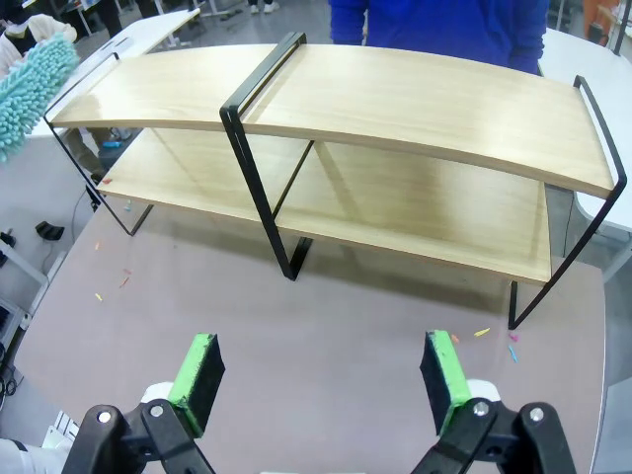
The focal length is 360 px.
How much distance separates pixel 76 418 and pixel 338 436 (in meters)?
0.504

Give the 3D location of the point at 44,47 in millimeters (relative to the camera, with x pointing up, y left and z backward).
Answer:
(327, 453, -402)

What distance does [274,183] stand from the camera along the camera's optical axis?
557 mm

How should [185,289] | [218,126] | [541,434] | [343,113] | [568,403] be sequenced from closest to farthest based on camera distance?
[541,434] < [343,113] < [218,126] < [568,403] < [185,289]

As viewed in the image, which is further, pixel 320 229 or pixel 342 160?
pixel 342 160

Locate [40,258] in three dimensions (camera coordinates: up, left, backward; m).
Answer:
(-0.103, 2.026, -2.069)

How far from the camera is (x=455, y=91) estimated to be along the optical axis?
35.1 centimetres

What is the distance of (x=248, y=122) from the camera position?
355mm

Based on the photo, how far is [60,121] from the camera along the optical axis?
46.6cm

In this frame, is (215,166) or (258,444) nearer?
(258,444)

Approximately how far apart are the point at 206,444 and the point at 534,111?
0.650m

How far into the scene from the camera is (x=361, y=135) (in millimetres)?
324

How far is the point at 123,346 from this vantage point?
1.982 ft

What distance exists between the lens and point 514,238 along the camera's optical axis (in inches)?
17.40

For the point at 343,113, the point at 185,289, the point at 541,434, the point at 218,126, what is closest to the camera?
the point at 541,434

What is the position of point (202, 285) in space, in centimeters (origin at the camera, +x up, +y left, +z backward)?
(-8.0, 21.7, -65.6)

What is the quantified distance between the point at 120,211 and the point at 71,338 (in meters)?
0.339

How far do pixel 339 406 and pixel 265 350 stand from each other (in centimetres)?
15.4

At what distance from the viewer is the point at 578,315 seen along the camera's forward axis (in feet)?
1.686

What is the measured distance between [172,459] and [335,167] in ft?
1.710

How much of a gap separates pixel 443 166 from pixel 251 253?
38.7 centimetres

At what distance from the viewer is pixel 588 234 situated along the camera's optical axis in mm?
303

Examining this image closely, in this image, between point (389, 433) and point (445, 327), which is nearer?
point (389, 433)
